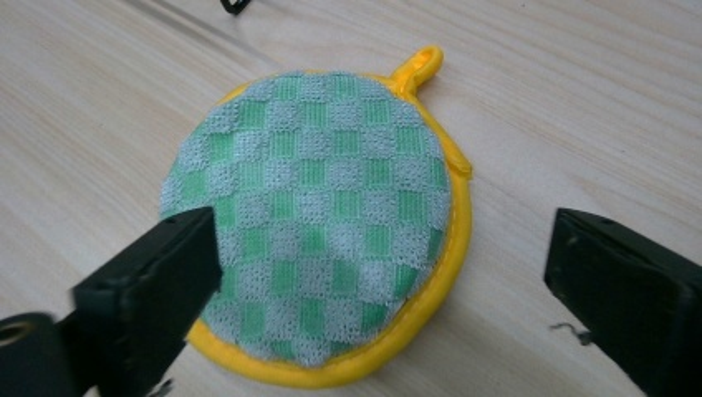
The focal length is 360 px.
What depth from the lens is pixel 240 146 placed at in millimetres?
128

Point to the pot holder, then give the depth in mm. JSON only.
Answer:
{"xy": [320, 219], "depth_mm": 120}

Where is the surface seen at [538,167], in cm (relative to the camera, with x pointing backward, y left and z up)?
(-15.1, -8.0, 1.3)

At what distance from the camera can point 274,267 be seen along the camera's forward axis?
4.62 inches

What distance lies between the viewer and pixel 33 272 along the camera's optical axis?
6.18 inches

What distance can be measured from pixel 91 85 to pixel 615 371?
0.865 feet

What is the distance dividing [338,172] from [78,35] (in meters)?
0.178

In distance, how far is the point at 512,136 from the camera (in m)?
0.156

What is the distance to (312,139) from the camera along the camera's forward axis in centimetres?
12.8

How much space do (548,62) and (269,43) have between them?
134 millimetres

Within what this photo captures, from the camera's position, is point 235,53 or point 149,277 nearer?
point 149,277

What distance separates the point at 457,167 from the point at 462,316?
5.7 cm

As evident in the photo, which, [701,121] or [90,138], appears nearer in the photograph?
[701,121]

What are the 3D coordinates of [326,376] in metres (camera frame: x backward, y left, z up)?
(-0.116, 0.008, -0.058)

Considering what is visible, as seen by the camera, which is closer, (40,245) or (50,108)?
(40,245)

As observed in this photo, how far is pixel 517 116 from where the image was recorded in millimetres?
158

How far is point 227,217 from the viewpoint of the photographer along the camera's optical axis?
123 mm

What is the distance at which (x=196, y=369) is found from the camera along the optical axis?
13.9 centimetres
